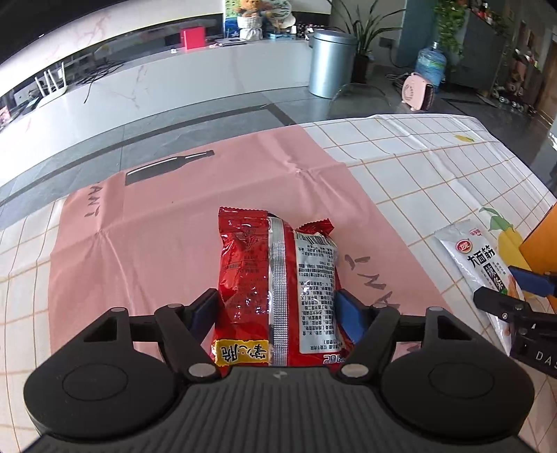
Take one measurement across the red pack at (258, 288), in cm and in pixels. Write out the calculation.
True span ~ 6.4 cm
Endpoints: (218, 286), (334, 292)
Apparent span = sqrt((334 - 218)**2 + (292 - 286)**2) = 116 px
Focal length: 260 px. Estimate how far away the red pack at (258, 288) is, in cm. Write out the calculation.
Depth = focal length * true span / apparent span = 260 * 6.4 / 116 = 14.3 cm
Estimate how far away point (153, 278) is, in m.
0.175
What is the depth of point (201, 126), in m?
1.091
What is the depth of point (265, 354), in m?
0.117
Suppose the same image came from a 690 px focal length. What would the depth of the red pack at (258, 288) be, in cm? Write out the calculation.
Depth = focal length * true span / apparent span = 690 * 6.4 / 116 = 38.1 cm
